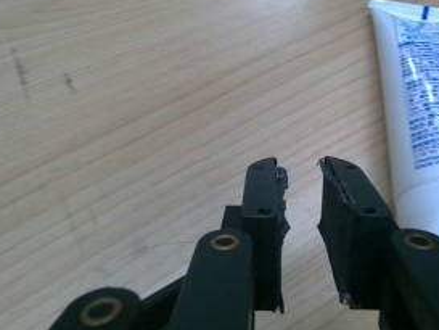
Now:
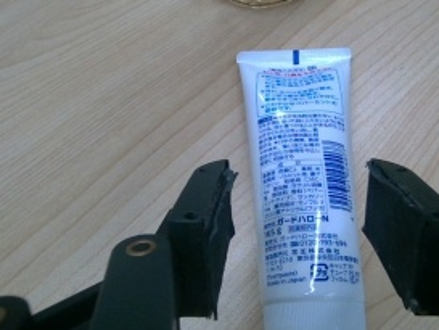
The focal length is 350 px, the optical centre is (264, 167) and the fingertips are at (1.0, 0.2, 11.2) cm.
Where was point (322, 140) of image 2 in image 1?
out of view
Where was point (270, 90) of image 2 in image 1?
[409, 26]
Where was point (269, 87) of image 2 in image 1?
[406, 25]
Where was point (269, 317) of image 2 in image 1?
[419, 199]
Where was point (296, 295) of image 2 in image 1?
out of view
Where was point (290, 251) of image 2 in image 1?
out of view
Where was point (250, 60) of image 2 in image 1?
[381, 6]
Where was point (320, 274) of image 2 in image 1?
out of view
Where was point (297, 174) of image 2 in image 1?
out of view
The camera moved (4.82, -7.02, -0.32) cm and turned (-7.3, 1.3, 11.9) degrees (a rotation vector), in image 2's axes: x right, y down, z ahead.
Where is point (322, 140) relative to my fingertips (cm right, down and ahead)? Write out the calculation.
Match in image 1: out of view, so can't triangulate
Depth ≈ 15.1 cm
Right of the camera = (x - centre x) * depth / focal length = (322 - 264) * 15.1 / 350 = 2.5 cm
Down from the camera = (y - centre y) * depth / focal length = (140 - 167) * 15.1 / 350 = -1.2 cm
From the fingertips = (right, down, depth) - fingertips = (2.5, -1.2, 15.1) - (1.0, 0.2, 11.2) = (1.5, -1.4, 3.9) cm
Between the fingers? no
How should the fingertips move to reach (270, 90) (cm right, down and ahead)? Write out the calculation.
Match in image 1: (409, 26)
Lens distortion: small
Corrected for the turn = (409, 26) rotated by (7.3, -1.3, -11.9) degrees = (371, -56)
Disparity in y = -56 - 90 = -146 px
Pixels from centre = -56 - 167 = -223 px
Depth = (focal length * move down - pixels from centre * move ahead) / disparity = (350 * (-7.02) - (-223) * (-0.32)) / (-146) = (-2457 - 71.36) / (-146) = -2528.36 / (-146) = 17.3 cm
Right of the camera = (x - centre x) * depth / focal length = (270 - 264) * 17.3 / 350 = 0.3 cm
Down from the camera = (y - centre y) * depth / focal length = (90 - 167) * 17.3 / 350 = -3.8 cm
From the fingertips = (right, down, depth) - fingertips = (0.3, -3.8, 17.3) - (1.0, 0.2, 11.2) = (-0.7, -4.0, 6.1) cm
Between the fingers? no
